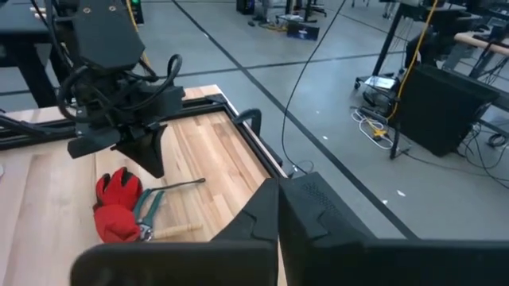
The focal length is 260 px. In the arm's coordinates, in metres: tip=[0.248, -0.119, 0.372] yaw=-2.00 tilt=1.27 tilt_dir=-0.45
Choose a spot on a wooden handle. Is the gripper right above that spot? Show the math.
Wooden handle: at (176, 230)
Spot straight below the gripper: below the picture
Gap right in the picture: about -0.126 m
Gap up in the picture: about 0.214 m
Picture right, in the arm's axes = (cos(yaw), sin(yaw)) = (cos(-2.00), sin(-2.00)) = (-0.416, -0.909)
Picture up, in the arm's axes = (-sin(yaw), cos(yaw)) = (0.909, -0.416)
Move = gap right * picture right + gap up * picture up = -0.126 * (-0.416, -0.909) + 0.214 * (0.909, -0.416) = (0.247, 0.026) m
Goal = tip + move = (0.248, -0.119) + (0.247, 0.026) = (0.495, -0.093) m
Length of the move = sqrt(0.247^2 + 0.026^2) = 0.248 m
Lined up (within 0.02 m)? 0.248 >= 0.02, so no
